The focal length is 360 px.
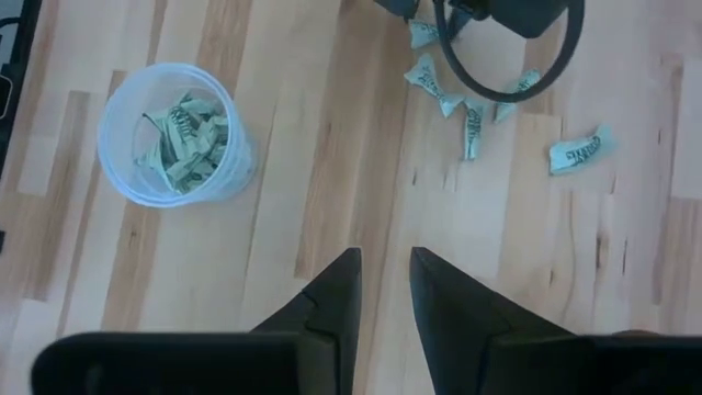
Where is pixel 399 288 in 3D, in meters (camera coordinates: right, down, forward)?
(0.043, 0.077, 0.312)

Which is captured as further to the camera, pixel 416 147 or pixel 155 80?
pixel 416 147

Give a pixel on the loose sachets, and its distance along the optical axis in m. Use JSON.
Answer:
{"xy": [472, 110], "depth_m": 0.311}

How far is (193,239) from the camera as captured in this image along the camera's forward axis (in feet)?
1.100

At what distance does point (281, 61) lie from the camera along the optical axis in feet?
1.124

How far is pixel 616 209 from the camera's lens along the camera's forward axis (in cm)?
29.9

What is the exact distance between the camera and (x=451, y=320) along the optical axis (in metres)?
0.074

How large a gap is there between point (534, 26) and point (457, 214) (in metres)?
0.153

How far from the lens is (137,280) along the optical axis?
33.7 cm

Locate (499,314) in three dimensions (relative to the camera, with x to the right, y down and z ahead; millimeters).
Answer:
(27, 21, 65)

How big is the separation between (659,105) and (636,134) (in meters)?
0.032

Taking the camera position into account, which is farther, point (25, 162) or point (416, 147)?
point (25, 162)

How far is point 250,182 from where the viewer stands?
335 mm

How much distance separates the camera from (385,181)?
0.322m

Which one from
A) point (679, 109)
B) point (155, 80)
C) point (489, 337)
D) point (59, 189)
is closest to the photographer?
point (489, 337)

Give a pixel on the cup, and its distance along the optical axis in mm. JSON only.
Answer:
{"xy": [176, 132], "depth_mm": 279}

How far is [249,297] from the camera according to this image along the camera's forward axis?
32.5 centimetres

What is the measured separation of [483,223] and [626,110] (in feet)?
0.520

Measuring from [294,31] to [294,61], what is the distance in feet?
0.103
